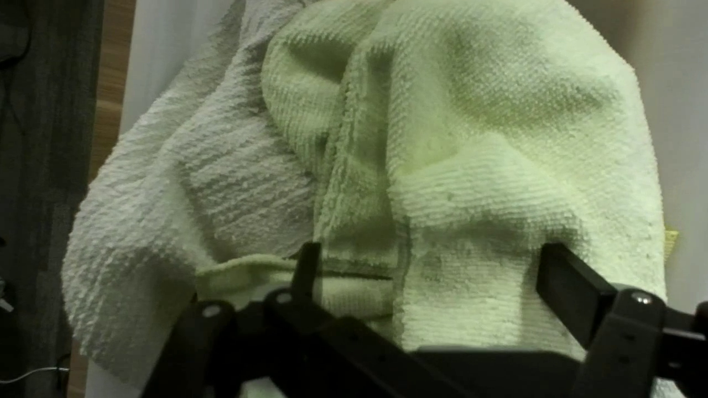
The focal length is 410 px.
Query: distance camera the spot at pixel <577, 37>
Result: 16.2cm.
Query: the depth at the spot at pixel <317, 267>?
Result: 13.5cm.
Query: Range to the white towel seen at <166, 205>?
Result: 16.5cm.
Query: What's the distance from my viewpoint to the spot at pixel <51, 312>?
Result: 150.3cm.
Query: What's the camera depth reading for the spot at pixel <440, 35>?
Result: 15.2cm.
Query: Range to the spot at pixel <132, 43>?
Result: 18.4cm.
